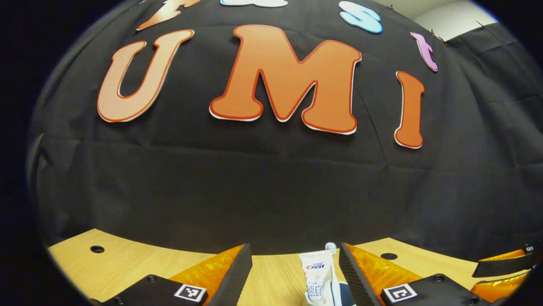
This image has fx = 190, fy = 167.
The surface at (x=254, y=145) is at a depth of 17.4 inches.
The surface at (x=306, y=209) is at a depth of 19.3 inches.
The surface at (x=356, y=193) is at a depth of 20.1 inches.
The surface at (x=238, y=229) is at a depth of 17.7 inches.
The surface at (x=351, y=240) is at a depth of 20.9 inches.
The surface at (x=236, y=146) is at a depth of 17.0 inches.
